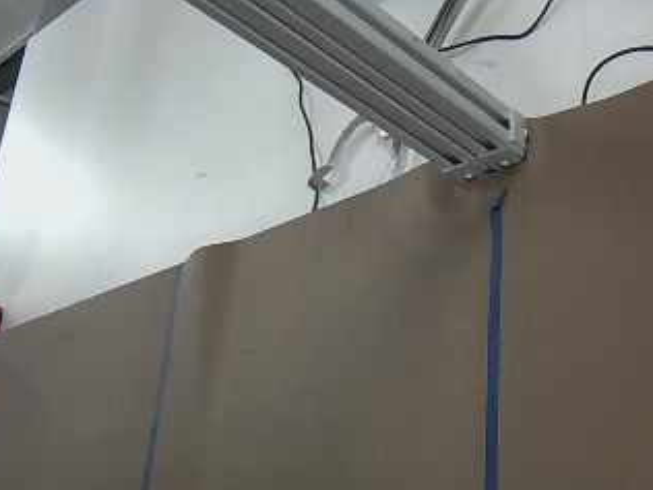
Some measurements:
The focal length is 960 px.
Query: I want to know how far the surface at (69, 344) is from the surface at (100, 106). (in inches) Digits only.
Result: 21.3
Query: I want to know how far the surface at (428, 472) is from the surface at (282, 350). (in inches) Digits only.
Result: 8.2
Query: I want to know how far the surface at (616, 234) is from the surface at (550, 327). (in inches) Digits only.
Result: 2.9
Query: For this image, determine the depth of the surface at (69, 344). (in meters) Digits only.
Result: 1.092
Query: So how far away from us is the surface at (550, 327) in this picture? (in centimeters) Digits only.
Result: 60.9
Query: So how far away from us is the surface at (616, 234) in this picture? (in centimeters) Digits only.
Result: 59.6
